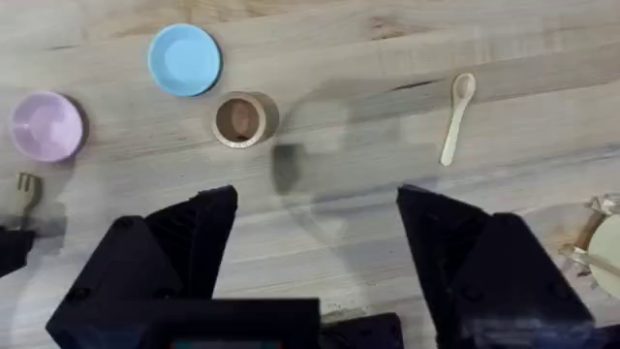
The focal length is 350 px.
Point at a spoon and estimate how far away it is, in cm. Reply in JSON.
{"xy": [457, 105], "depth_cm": 42.0}
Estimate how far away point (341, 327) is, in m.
0.445
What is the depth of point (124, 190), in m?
0.421
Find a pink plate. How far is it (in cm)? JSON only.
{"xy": [45, 126], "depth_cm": 40.4}
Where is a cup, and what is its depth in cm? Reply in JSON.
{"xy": [239, 119], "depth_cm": 38.6}
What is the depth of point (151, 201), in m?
0.424
